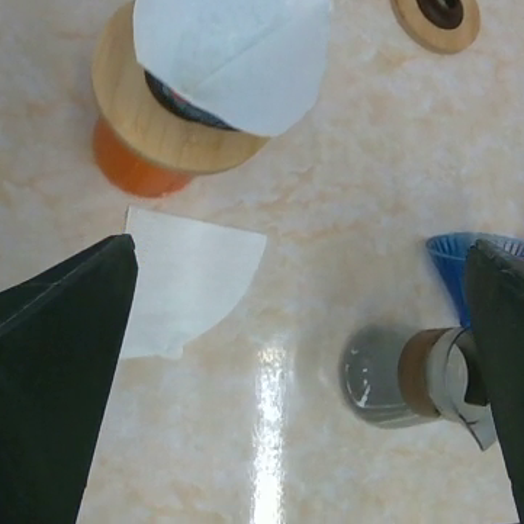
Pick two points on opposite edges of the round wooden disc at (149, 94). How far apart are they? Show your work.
Physical size ≈ 10.3 cm
Opposite edges: (99, 43), (224, 170)
Apparent size = √((224 − 99)² + (170 − 43)²) = 178 px
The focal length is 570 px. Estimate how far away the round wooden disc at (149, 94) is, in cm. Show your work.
Distance from the camera = focal length × physical size ÷ apparent size = 570 × 10.3 ÷ 178 = 33.0 cm
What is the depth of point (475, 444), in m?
0.523
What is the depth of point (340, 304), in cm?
50.5
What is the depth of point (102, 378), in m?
0.127
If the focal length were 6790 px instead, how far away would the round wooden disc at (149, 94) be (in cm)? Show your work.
Distance from the camera = focal length × physical size ÷ apparent size = 6790 × 10.3 ÷ 178 = 392.9 cm
